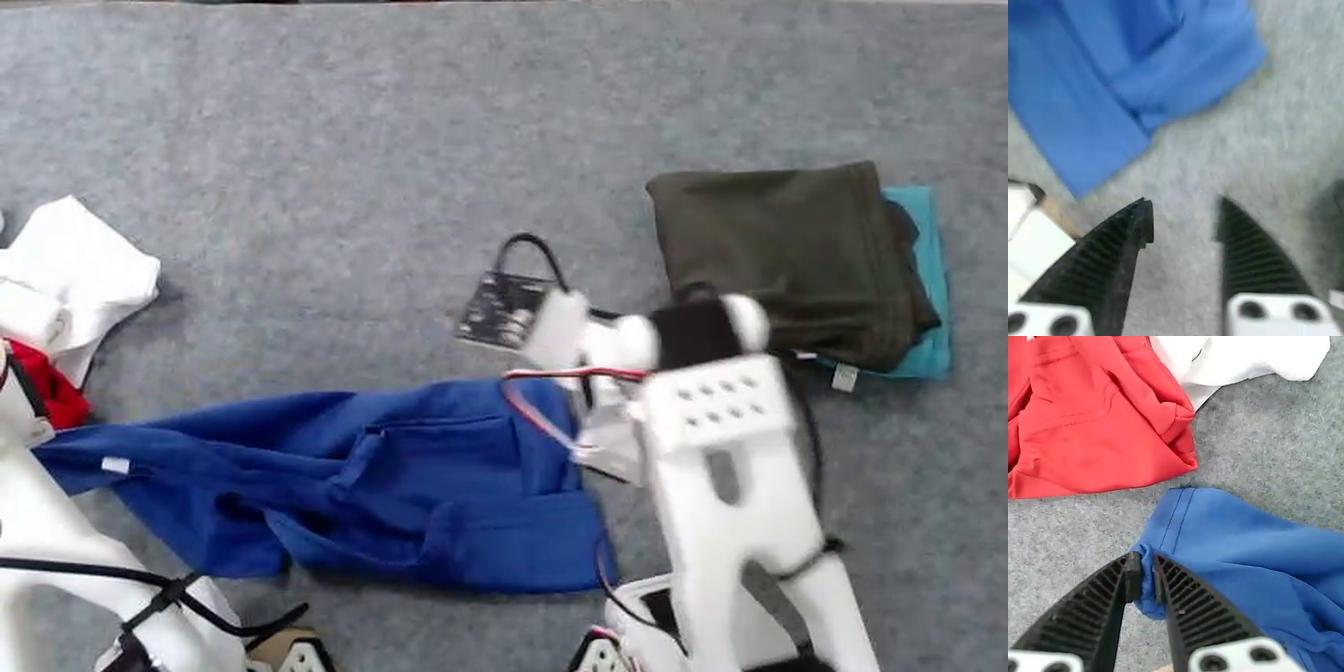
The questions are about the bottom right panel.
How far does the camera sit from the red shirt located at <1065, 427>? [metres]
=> 0.217 metres
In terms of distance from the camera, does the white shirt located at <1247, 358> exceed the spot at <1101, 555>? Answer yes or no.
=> no
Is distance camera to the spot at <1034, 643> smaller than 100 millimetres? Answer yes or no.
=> yes
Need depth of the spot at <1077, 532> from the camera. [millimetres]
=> 242 millimetres
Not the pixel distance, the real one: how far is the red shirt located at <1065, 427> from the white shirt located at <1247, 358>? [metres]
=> 0.129 metres
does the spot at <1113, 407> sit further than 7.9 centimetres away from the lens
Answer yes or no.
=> yes
